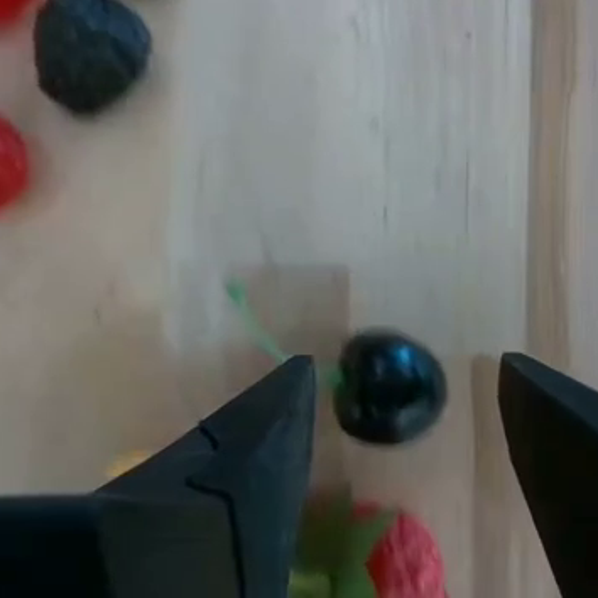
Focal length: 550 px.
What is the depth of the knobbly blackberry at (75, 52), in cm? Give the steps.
Physical size ≈ 2.3 cm
Opposite edges: (36, 52), (149, 52)
Apparent size = 149 - 36 = 113 px
Distance from the camera = focal length * physical size / apparent size = 550 * 2.3 / 113 = 11.2 cm
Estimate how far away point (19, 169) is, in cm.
11.9
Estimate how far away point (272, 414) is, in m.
0.079
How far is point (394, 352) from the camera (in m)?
0.117
